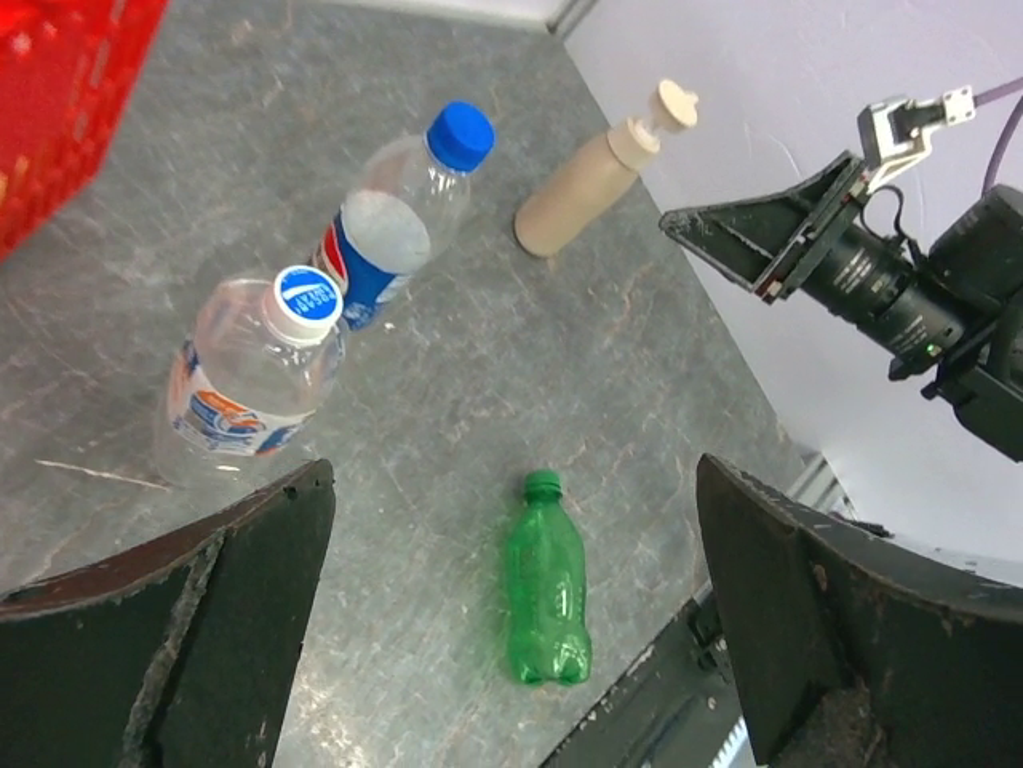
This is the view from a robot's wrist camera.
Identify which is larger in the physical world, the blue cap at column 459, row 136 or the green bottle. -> The green bottle.
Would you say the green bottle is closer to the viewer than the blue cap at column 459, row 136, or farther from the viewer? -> Farther.
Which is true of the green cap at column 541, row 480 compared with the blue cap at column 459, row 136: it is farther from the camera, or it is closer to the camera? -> Farther.
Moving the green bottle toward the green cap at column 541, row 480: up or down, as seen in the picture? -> Up.
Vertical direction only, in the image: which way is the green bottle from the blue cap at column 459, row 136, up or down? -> Down.
